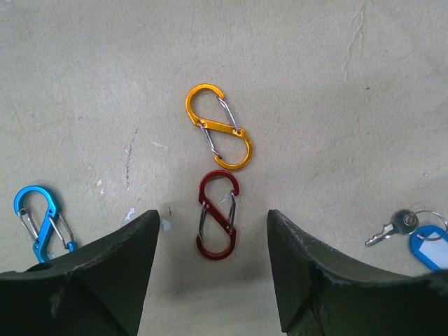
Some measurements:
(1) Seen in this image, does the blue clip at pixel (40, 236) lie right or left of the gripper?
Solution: left
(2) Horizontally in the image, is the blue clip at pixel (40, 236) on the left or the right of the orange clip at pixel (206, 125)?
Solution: left
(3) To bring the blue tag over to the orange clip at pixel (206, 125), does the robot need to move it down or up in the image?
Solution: up
